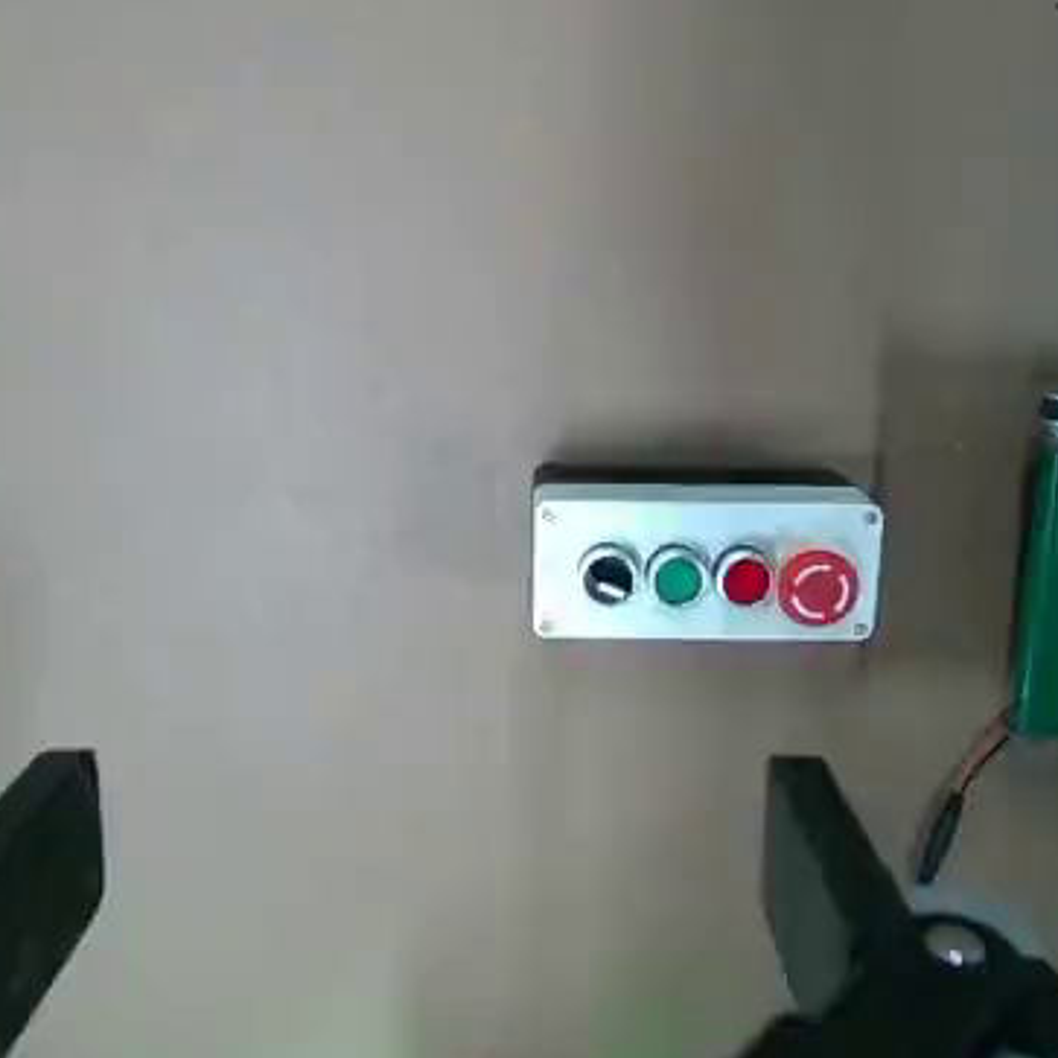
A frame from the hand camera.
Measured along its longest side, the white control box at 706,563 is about 168 mm.
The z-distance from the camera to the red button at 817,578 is 540 mm.
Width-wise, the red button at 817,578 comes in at 38 mm.
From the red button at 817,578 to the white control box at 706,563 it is 53 mm.
